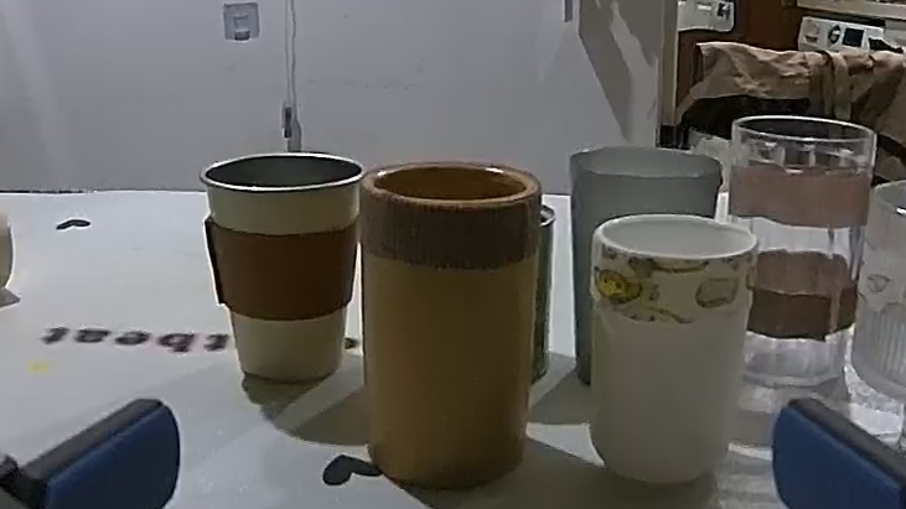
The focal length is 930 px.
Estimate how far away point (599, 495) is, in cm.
34.9
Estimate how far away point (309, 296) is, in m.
0.434
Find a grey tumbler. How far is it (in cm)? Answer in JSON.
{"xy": [619, 182], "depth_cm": 41.6}
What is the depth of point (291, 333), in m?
0.438
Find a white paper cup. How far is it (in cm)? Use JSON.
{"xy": [673, 278], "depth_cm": 32.4}
